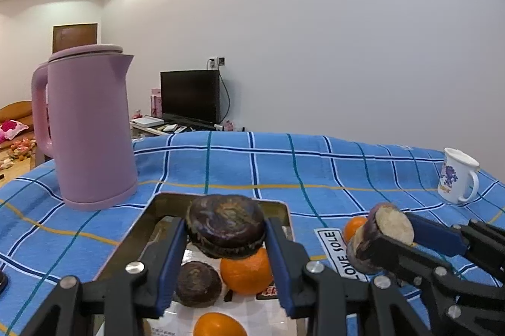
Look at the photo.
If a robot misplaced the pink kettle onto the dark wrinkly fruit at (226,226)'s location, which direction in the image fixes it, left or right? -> left
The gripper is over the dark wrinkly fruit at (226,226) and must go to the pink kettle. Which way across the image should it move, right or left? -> left
